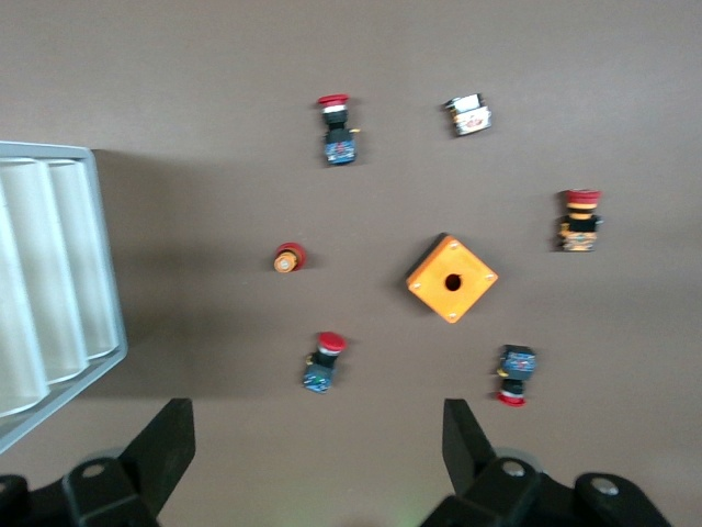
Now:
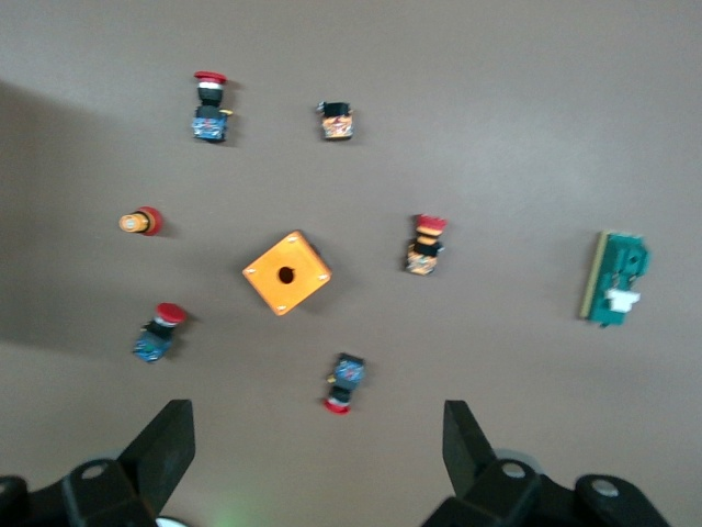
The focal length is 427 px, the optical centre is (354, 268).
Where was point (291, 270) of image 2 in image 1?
[457, 276]
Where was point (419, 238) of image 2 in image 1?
[572, 215]
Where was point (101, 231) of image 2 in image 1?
[248, 276]
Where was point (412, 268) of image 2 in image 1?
[571, 247]
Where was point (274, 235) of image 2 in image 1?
[420, 243]
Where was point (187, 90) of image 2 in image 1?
[308, 118]
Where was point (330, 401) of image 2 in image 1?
[505, 394]
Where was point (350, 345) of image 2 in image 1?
[515, 336]
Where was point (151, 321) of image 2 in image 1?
[316, 353]
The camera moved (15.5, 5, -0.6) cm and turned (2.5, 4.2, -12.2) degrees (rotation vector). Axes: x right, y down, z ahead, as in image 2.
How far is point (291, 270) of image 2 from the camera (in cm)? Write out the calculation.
Same point in image 1: (457, 276)
Lens distortion: small
Corrected for the turn = (457, 276) rotated by (-2.5, -4.2, 12.2) degrees = (419, 312)
Disparity in x = 419 - 291 = 128 px
Pixels from centre = 419 - 354 = 65 px
Depth = (focal length * move right - pixels from centre * move ahead) / disparity = (427 * 15.5 - 65 * (-0.6)) / 128 = (6618.5 - (-39)) / 128 = 6657.5 / 128 = 52.0 cm
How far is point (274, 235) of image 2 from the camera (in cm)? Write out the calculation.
Same point in image 1: (420, 243)
Lens distortion: small
Corrected for the turn = (420, 243) rotated by (-2.5, -4.2, 12.2) degrees = (390, 273)
Disparity in x = 390 - 274 = 116 px
Pixels from centre = 390 - 354 = 36 px
Depth = (focal length * move right - pixels from centre * move ahead) / disparity = (427 * 15.5 - 36 * (-0.6)) / 116 = (6618.5 - (-21.6)) / 116 = 6640.1 / 116 = 57.2 cm
